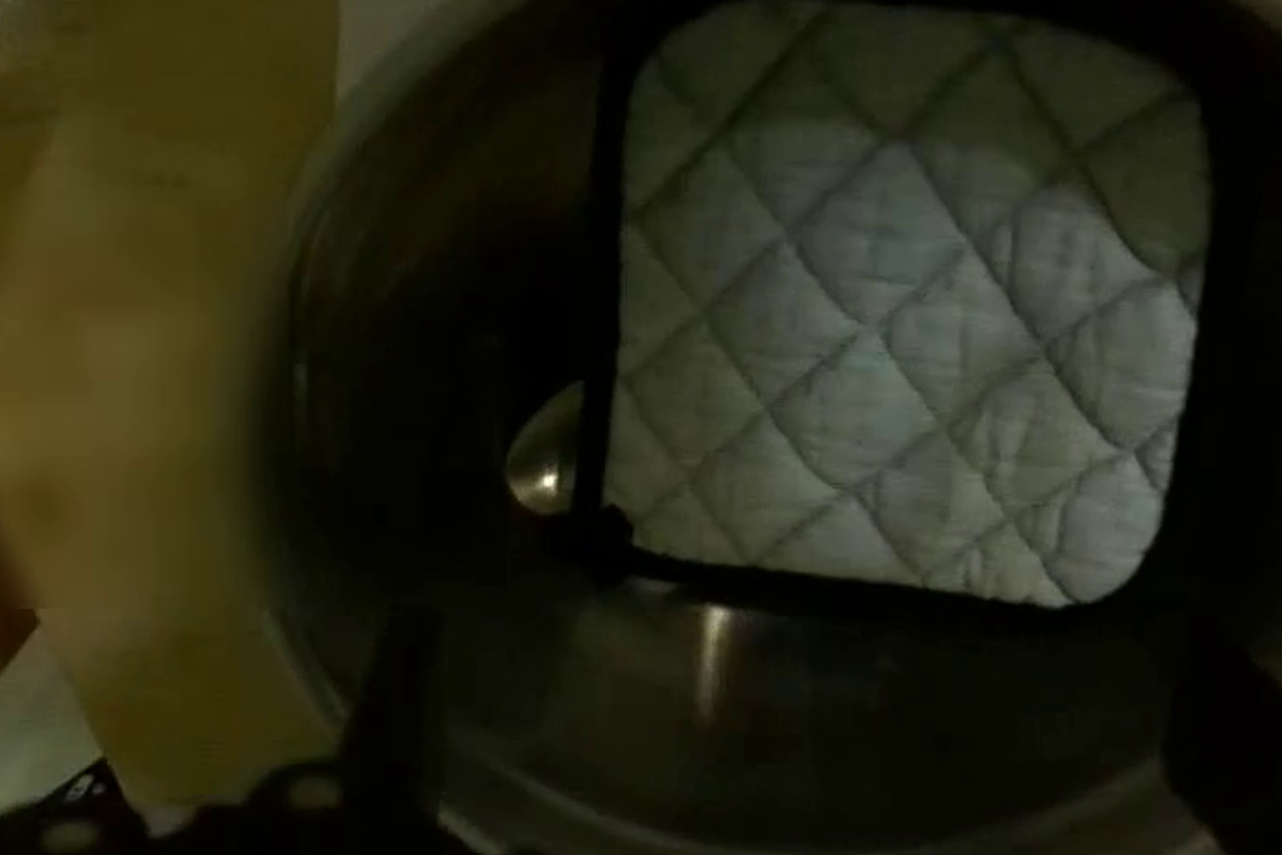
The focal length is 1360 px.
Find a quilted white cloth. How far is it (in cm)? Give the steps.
Position in the image: (918, 210)
Edges: (623, 261), (1196, 332)
Size in the image = sqrt((1196 - 623)^2 + (332 - 261)^2) = 577 px
Actual size: about 13.7 cm
Distance = focal length * actual size / size in the image = 1360 * 13.7 / 577 = 32.3 cm
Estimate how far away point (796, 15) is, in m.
0.312
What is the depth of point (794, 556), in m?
0.371
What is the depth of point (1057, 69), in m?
0.294
